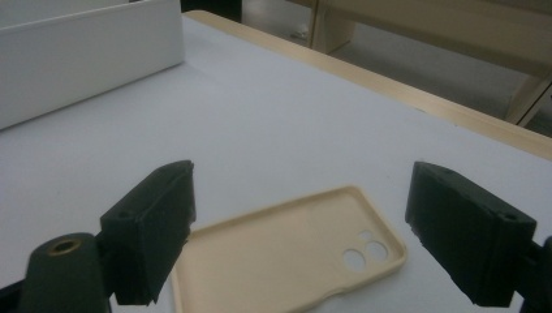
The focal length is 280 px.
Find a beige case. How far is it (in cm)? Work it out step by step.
Pixel: (293, 253)
Edges: (175, 293), (389, 226)
Apparent span = √((389 − 175)² + (293 − 226)²) = 224 px
Physical span ≈ 17.0 cm
Depth = focal length × physical span ÷ apparent span = 280 × 17.0 ÷ 224 = 21.2 cm
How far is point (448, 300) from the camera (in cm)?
19.8
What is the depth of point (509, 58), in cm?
129.2
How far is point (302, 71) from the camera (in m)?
0.431
